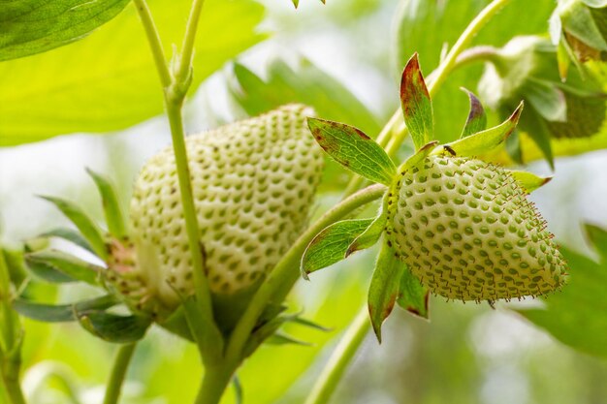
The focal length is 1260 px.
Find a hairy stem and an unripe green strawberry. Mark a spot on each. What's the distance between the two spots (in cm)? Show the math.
Hairy stem: pixel (292, 267), depth ~ 14.1 cm
Unripe green strawberry: pixel (227, 207), depth ~ 15.1 cm
Offset in the image plane ~ 1.0 cm
Depth offset = 15.1 - 14.1 = 1.0 cm
Distance = sqrt(offset in the image plane**2 + depth offset**2) = sqrt(1.0**2 + 1.0**2) = 1.4 cm
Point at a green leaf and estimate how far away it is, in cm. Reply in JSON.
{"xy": [300, 92], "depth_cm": 20.8}
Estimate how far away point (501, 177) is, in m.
0.136
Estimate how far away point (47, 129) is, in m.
0.180
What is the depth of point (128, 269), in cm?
15.4
